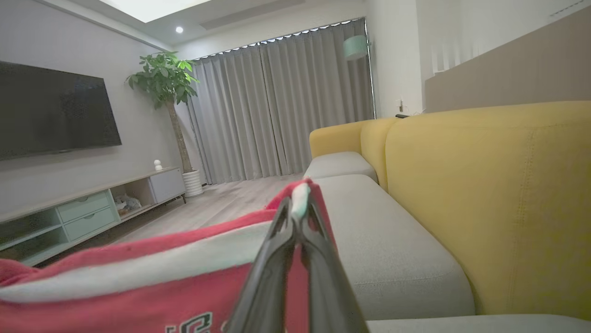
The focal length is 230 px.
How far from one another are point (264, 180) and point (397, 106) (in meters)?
2.193

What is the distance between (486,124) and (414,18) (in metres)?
1.397

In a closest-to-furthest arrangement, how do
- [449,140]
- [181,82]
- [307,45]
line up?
[449,140] < [181,82] < [307,45]

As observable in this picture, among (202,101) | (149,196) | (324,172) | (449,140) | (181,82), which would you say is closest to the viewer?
(449,140)

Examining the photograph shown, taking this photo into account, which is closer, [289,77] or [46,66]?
[46,66]

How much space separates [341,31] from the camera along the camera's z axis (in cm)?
319.0

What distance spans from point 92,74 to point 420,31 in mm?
2995

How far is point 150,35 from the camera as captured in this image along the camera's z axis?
3087 mm

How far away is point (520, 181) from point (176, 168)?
3112 millimetres

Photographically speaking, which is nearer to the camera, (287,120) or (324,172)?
(324,172)

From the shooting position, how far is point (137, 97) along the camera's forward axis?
9.041ft

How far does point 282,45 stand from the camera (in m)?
3.330

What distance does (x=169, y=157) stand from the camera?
3.154 metres

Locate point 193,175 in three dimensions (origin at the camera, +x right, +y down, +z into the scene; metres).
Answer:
(-1.448, -0.130, 3.215)

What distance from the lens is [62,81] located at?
6.185 ft

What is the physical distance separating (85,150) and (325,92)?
2962mm

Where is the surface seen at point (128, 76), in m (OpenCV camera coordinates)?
(-2.008, -1.299, 2.655)

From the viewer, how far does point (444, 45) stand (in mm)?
1410

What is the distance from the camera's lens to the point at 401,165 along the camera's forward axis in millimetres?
1107

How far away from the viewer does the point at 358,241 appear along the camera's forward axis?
661mm

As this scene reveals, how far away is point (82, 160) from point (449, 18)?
3164 mm

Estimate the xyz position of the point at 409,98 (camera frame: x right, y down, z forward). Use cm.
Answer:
(89.9, -68.1, 177.8)

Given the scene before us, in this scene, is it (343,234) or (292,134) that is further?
(292,134)
